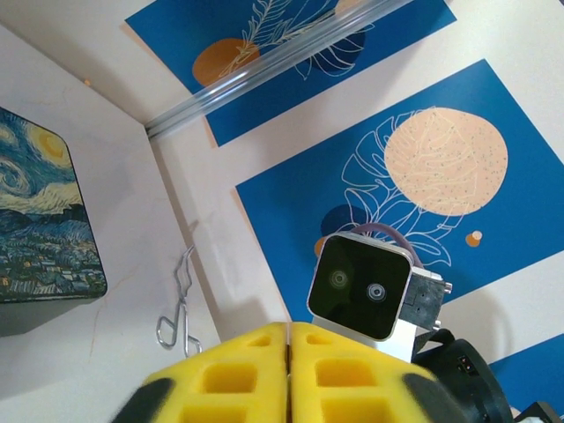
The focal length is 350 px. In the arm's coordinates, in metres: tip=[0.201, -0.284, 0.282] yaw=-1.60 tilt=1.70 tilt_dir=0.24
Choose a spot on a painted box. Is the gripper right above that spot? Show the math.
Painted box: pixel (35, 220)
Where the gripper would land: left of the picture
Offset right in the picture: about -0.095 m (measured in the arm's xy plane; from this camera angle, the point appears right of the landing spot)
Offset up in the picture: about 0.179 m
Picture right, in the arm's axes = (cos(yaw), sin(yaw)) = (cos(-1.60), sin(-1.60)) = (-0.029, -1.000)
Picture up, in the arm's axes = (-sin(yaw), cos(yaw)) = (1.000, -0.029)
Move = offset right * picture right + offset up * picture up = -0.095 * (-0.029, -1.000) + 0.179 * (1.000, -0.029) = (0.182, 0.090) m
Target = tip + move = (0.201, -0.284) + (0.182, 0.090) = (0.383, -0.194) m
Distance to move = sqrt(0.182^2 + 0.090^2) = 0.203 m
Lined up (within 0.02 m)? 0.203 >= 0.02, so no
